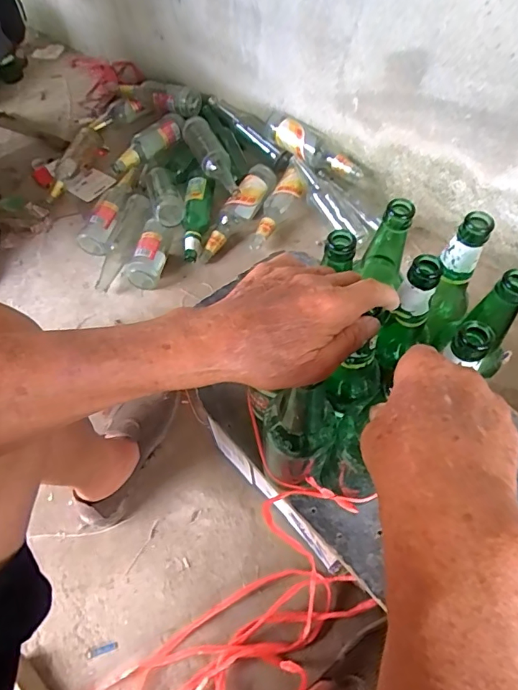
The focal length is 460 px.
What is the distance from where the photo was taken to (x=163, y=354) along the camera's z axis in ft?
0.903

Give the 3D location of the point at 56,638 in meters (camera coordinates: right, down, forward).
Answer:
(-0.295, 0.428, 0.677)

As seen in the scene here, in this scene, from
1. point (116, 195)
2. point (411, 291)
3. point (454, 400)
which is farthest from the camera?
point (116, 195)

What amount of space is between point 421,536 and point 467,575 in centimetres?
2.0

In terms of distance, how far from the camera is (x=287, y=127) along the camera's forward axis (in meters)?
1.102

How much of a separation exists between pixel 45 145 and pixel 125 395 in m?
1.386

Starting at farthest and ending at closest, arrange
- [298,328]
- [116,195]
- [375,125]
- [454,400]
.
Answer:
1. [116,195]
2. [375,125]
3. [298,328]
4. [454,400]

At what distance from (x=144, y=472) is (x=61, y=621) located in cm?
24.0

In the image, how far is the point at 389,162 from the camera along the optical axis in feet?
3.339

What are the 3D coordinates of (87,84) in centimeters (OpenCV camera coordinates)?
(-55.6, -84.5, 148.3)

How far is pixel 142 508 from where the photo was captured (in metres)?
0.765

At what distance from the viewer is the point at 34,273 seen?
1.050 meters

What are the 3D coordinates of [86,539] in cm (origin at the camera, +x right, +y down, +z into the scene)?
(-28.0, 31.4, 75.0)

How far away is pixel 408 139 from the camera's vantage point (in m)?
0.948

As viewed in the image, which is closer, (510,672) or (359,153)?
(510,672)

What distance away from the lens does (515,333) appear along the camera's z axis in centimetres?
91.8

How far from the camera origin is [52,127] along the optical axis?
147.5 centimetres

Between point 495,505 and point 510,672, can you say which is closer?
point 510,672

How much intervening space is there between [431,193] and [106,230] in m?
0.740

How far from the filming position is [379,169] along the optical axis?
3.444 feet

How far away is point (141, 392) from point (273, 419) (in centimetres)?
16.6

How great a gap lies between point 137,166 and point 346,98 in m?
0.526

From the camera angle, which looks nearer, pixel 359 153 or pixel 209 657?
pixel 209 657
